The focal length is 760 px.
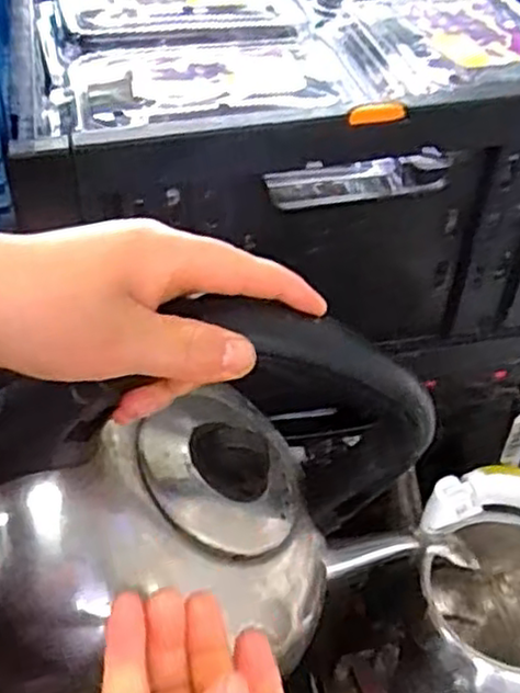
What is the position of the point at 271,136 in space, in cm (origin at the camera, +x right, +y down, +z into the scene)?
(0.5, -11.2, 42.2)

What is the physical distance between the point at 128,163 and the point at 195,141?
38mm

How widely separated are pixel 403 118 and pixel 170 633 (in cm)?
29.8

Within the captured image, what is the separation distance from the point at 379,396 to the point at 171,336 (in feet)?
0.374

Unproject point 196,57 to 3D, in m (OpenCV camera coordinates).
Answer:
(-0.046, -0.203, 0.555)

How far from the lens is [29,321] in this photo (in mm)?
273

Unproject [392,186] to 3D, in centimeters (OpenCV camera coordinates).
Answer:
(7.9, -9.5, 47.3)

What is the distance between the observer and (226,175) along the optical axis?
0.439 meters

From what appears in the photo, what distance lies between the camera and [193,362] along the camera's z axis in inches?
11.68

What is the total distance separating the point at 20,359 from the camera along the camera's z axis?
28.3 centimetres

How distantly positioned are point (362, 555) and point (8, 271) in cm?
32.5

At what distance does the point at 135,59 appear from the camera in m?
0.544

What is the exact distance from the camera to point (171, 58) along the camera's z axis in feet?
1.801

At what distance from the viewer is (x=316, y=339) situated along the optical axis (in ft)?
1.106

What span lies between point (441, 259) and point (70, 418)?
29.1 centimetres

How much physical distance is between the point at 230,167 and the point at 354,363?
0.497ft

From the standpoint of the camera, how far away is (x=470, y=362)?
1.940 feet

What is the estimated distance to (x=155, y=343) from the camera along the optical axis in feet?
0.948
